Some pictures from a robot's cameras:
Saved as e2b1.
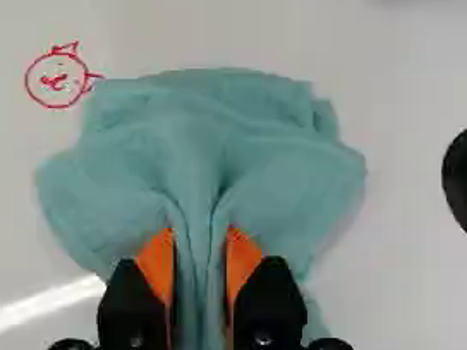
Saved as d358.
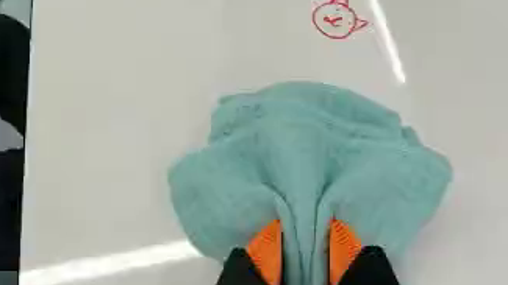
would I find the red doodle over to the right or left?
right
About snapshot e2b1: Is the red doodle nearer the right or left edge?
left
